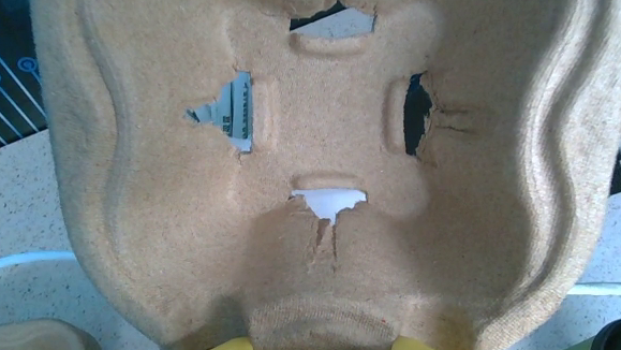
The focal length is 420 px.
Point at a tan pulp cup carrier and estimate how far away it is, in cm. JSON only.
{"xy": [326, 136], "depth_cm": 11.2}
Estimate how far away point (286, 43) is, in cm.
10.7
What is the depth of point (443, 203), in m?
0.10
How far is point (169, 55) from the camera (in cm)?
8.8
